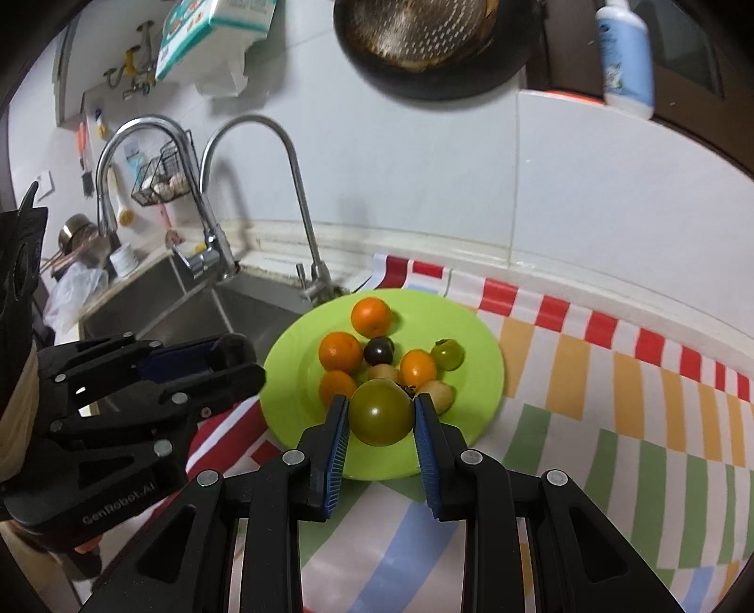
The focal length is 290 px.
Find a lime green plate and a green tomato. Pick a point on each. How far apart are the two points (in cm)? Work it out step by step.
Lime green plate: at (422, 318), depth ~ 30.7 cm
Green tomato: at (448, 354), depth ~ 24.5 cm
Gap across the image ~ 3.5 cm
Depth gap = 30.7 - 24.5 = 6.2 cm
Total distance = sqrt(gap across the image**2 + depth gap**2) = sqrt(3.5**2 + 6.2**2) = 7.1 cm
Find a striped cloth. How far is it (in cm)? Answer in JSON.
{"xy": [606, 367], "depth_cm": 23.3}
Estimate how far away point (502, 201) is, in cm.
28.0
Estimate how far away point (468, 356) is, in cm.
25.5
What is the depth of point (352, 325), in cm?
29.2
